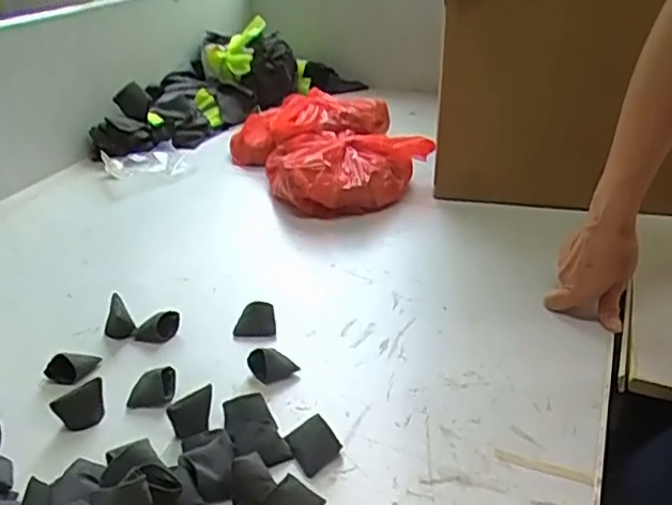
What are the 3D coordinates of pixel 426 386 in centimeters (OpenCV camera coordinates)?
(8.3, 12.4, 59.0)

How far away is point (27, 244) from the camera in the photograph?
817 millimetres

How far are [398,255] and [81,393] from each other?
1.291 ft

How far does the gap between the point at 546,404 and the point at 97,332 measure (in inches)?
17.86

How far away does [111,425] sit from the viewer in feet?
1.837

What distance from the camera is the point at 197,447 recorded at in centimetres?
50.6

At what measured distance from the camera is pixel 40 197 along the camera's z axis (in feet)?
3.081

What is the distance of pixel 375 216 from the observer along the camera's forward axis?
88.6 cm

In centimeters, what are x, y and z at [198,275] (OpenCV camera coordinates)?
(-16.5, 2.8, 76.6)

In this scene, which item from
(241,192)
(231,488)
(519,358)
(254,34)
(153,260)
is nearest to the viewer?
(231,488)

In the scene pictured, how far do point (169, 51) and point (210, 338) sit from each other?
0.747 meters

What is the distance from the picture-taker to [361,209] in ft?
2.906

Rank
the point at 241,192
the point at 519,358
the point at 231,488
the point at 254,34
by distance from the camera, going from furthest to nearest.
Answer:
the point at 254,34, the point at 241,192, the point at 519,358, the point at 231,488

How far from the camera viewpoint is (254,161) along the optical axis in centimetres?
106.4

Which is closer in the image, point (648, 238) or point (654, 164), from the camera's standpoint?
point (654, 164)

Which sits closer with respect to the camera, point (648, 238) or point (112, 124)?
point (648, 238)

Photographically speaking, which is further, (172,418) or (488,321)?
(488,321)

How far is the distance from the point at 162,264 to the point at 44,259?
14.7 centimetres

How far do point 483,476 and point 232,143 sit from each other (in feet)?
2.481

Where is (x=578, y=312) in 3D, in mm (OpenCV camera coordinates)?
(257, 64, 678)

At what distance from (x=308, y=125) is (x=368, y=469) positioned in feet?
2.032

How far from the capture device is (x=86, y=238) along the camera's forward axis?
2.773 feet

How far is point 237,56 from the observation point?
1237 mm
